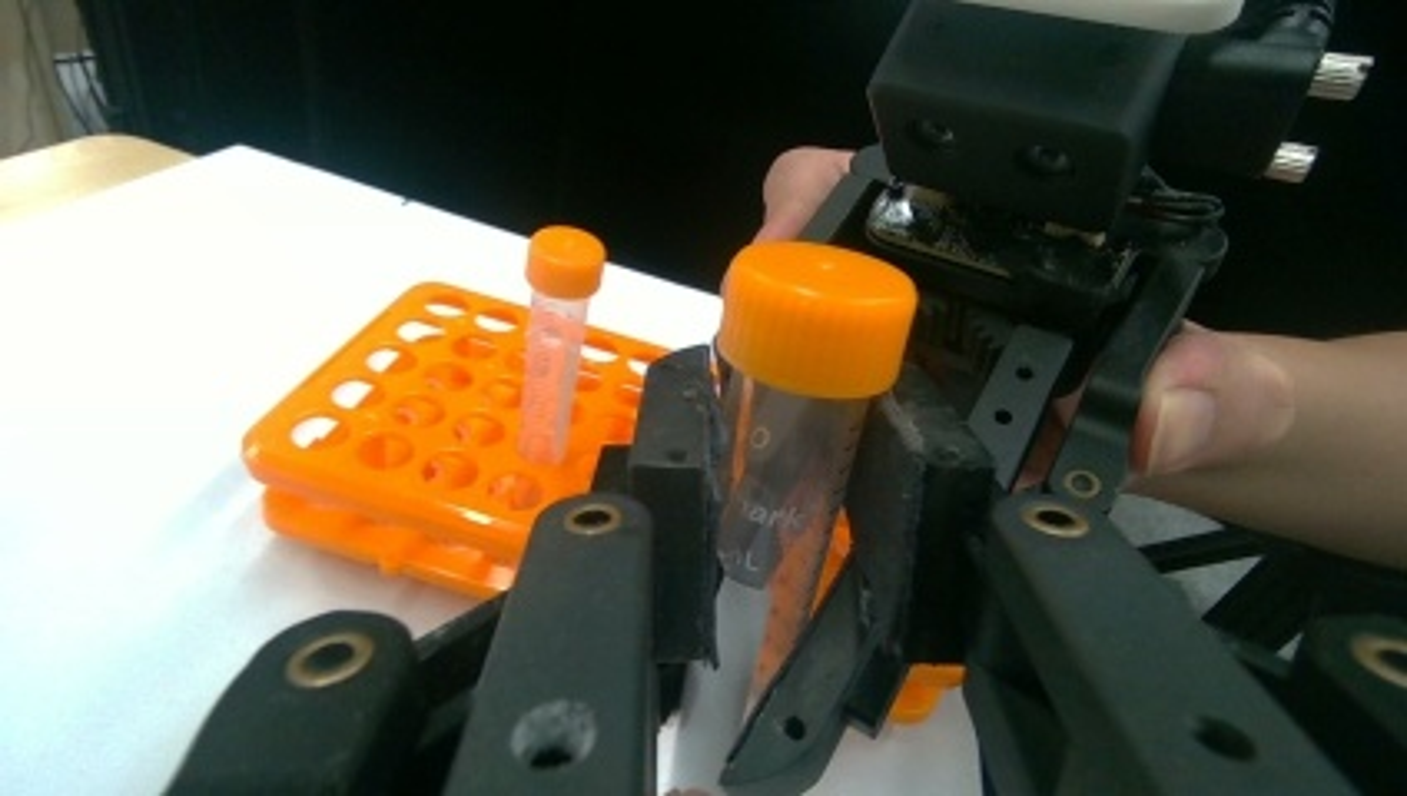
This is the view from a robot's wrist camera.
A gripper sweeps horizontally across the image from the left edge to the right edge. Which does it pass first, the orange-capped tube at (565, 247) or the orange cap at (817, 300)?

The orange-capped tube.

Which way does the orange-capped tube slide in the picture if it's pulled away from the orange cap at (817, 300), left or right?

Left.

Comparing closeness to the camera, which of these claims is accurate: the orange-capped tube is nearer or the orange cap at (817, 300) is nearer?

The orange cap is nearer.

